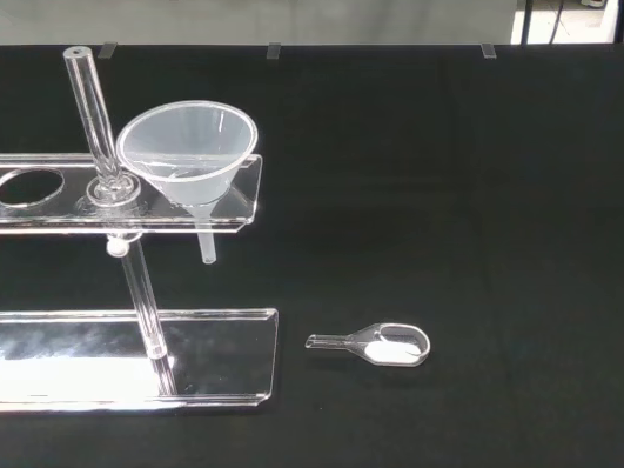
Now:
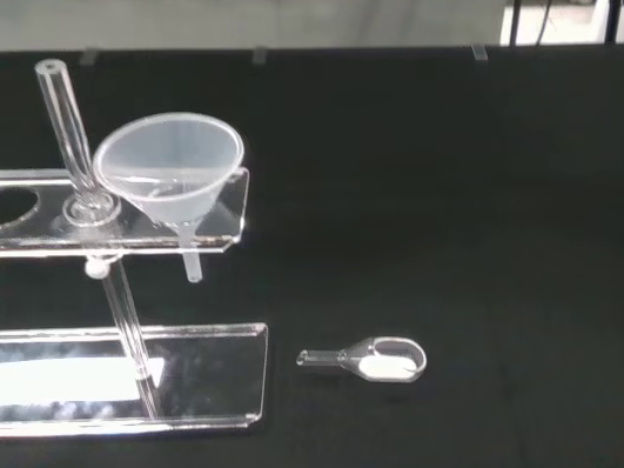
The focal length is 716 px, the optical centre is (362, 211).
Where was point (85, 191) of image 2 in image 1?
[107, 173]
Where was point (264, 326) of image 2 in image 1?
[275, 311]
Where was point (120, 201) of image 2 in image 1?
[140, 184]
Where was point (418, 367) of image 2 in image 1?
[423, 352]
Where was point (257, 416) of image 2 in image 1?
[267, 396]
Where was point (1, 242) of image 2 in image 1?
[28, 220]
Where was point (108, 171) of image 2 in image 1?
[130, 154]
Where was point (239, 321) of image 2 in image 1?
[249, 306]
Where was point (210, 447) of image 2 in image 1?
[222, 423]
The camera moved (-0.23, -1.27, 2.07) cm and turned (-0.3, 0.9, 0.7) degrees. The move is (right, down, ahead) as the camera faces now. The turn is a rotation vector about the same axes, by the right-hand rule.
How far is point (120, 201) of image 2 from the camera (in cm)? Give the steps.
In image 1: (140, 184)
Lens distortion: small
With the camera's turn undone = (140, 184) rotated by (0.3, -0.9, -0.7) degrees = (127, 183)
Shift in y = 183 - 201 = -18 px
Pixels from centre = 183 - 211 = -28 px
Depth = (focal length × move down - pixels from centre × move ahead) / shift = (716 × (-1.27) - (-28) × 2.07) / (-18) = (-909.32 - (-57.96)) / (-18) = -851.36 / (-18) = 47.3 cm
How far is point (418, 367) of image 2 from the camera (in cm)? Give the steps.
In image 1: (423, 352)
Lens distortion: small
With the camera's turn undone = (423, 352) rotated by (0.3, -0.9, -0.7) degrees = (413, 347)
Shift in y = 347 - 367 = -20 px
Pixels from centre = 347 - 211 = 136 px
Depth = (focal length × move down - pixels from centre × move ahead) / shift = (716 × (-1.27) - 136 × 2.07) / (-20) = (-909.32 - 281.52) / (-20) = -1190.84 / (-20) = 59.5 cm
